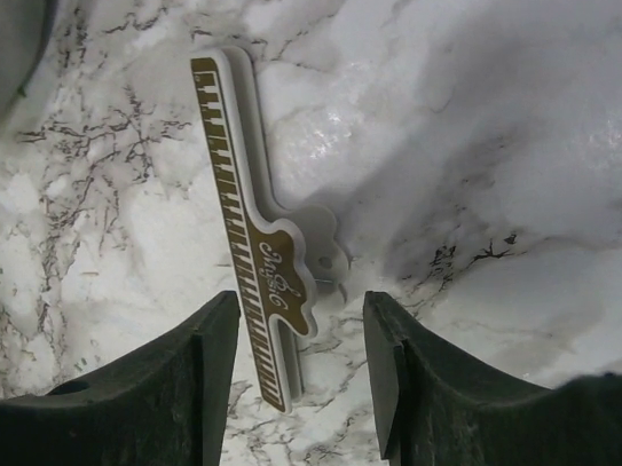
Tell me how far into the scene the bag clip at (253,259) sits, measured from the camera. Reply in plain English.
Answer:
From the viewpoint of this photo, the bag clip at (253,259) is 6.4 inches away.
What's the spatial distance between the surface at (67,68) and the surface at (311,457)? Reply in plain English.
Answer:
Taking depth into account, the surface at (67,68) and the surface at (311,457) are 8.0 inches apart.
From this vantage point, how far off is the surface at (331,429)? Reply in plain English.
Answer:
The surface at (331,429) has a depth from the camera of 8.1 inches.
Depth to the surface at (311,457), please. Reply in plain English.
Answer:
The surface at (311,457) lies at roughly 8.7 inches from the camera.
Looking at this photo, what's the depth of the surface at (502,303)? Reply in plain English.
Answer:
In camera coordinates, the surface at (502,303) has a depth of 5.7 inches.
